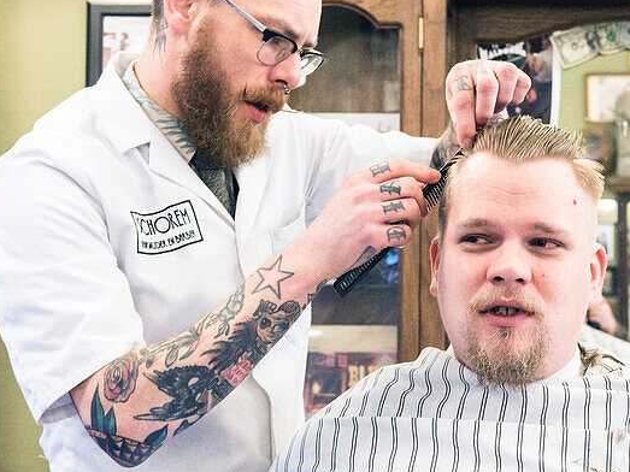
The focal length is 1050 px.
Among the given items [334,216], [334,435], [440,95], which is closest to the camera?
[334,216]

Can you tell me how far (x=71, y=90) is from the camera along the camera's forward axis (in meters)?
2.79

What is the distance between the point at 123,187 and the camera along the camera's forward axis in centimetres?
155

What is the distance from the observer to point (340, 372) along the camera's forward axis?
243 centimetres

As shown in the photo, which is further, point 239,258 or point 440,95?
point 440,95

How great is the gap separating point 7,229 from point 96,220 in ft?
0.39

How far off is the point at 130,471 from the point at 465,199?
615mm

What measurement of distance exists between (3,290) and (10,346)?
8cm

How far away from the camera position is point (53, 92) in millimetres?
2809

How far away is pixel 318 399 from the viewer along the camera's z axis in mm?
2444

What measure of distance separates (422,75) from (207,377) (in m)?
1.16

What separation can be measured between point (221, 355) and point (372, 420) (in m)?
0.35

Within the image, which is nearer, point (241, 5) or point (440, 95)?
point (241, 5)

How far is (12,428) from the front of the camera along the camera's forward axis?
9.18ft

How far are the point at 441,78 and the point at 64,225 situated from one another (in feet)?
3.58

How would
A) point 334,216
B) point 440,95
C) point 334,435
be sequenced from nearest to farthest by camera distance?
point 334,216 < point 334,435 < point 440,95

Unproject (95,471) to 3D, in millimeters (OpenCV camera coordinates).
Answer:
(-307, 332, 1512)

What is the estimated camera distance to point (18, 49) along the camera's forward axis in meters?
2.81

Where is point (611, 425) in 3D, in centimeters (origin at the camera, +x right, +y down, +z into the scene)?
(42, 27, 148)

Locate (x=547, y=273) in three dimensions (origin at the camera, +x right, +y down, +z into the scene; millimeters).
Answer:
(332, 54, 1485)

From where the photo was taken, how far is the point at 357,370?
7.91ft

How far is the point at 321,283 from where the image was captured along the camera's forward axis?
1.32 meters

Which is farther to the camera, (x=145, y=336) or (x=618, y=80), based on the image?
(x=618, y=80)
